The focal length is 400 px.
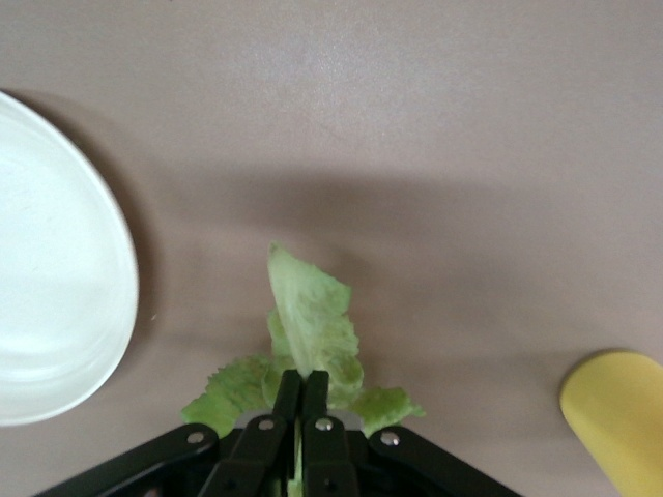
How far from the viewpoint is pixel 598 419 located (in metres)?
0.215

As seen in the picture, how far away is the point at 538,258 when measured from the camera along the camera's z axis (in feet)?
0.743

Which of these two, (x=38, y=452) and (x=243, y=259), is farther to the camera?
(x=38, y=452)

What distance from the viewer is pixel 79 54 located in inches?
8.09

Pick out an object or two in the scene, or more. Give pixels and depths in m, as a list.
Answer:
- leaf (306, 310): 0.176 m

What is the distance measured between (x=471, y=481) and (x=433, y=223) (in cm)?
14.9

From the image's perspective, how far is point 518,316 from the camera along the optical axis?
23.7 cm

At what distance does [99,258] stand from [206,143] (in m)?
0.092

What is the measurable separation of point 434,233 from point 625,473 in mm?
149

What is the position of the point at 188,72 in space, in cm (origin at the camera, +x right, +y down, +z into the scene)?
(-7.6, -9.2, 20.6)

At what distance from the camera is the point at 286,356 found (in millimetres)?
187

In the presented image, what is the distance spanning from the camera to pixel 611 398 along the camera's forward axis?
214 millimetres

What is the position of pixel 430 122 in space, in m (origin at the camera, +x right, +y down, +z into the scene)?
(0.050, -0.067, 0.209)

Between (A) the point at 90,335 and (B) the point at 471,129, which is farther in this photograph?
(A) the point at 90,335

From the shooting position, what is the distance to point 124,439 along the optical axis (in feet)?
0.894

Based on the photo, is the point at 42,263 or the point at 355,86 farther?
the point at 42,263

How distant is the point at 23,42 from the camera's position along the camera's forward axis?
0.205 metres

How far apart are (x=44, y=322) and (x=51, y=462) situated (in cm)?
11.3
